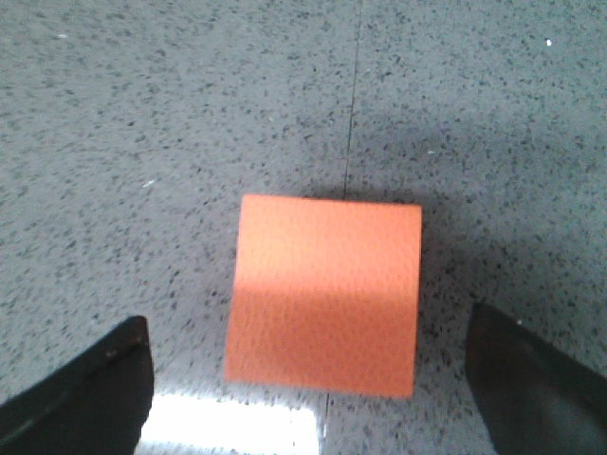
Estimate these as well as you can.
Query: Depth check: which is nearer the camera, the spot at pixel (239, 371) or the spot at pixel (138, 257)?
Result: the spot at pixel (239, 371)
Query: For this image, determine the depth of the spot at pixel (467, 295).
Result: 20.3 centimetres
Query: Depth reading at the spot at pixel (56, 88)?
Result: 23.6 centimetres
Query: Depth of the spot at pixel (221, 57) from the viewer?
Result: 23.4 centimetres
